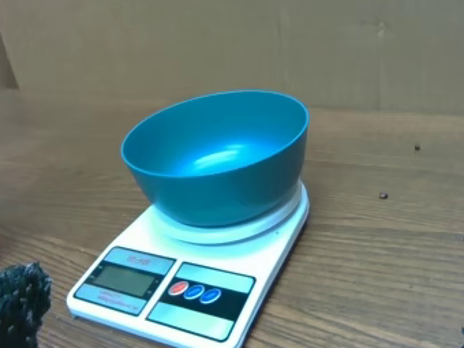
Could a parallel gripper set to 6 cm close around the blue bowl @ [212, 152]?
no
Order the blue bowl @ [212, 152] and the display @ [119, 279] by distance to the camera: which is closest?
The display, I think.
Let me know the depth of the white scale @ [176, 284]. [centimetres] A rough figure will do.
I'd say 34 cm.
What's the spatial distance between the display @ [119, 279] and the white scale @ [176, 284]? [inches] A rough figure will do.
approx 2 in
